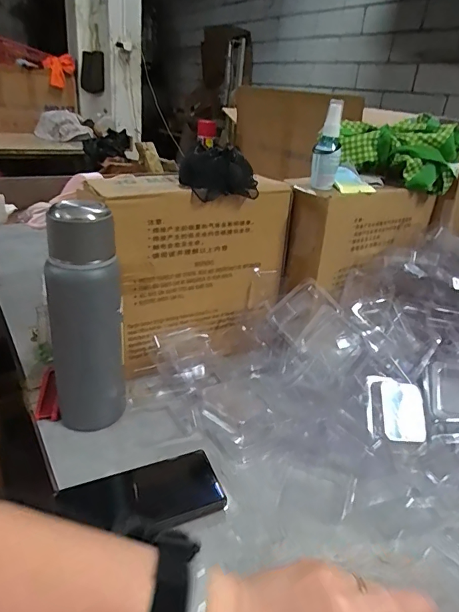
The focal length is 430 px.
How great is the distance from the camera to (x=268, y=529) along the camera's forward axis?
446mm

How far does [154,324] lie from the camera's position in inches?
24.85

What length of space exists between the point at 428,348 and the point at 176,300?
1.236ft

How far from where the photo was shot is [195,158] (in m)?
0.583

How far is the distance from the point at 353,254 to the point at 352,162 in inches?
6.54

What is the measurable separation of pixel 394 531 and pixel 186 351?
1.194 feet

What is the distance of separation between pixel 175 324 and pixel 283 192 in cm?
25.3

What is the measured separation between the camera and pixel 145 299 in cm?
60.4

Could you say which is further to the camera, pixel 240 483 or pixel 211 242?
pixel 211 242

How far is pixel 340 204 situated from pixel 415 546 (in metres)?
0.433

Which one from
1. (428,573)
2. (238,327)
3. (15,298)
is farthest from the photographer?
(15,298)

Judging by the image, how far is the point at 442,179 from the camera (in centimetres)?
70.1

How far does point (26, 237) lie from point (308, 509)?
1081 millimetres

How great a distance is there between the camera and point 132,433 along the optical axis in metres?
0.542

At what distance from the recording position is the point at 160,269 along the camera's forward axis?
596 mm

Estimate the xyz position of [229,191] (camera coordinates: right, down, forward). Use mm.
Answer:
(0, -155, 585)

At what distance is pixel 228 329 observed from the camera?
0.696 m

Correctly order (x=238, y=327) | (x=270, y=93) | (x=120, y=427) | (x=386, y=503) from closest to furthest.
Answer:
(x=386, y=503)
(x=120, y=427)
(x=238, y=327)
(x=270, y=93)

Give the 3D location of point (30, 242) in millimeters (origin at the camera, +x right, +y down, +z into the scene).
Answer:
(-566, -183, 1238)

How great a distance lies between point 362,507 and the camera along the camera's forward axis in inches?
18.76

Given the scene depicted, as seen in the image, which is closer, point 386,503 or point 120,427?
point 386,503

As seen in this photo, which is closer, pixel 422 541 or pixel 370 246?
pixel 422 541

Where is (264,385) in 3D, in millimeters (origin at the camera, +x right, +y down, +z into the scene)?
(52, 117, 642)
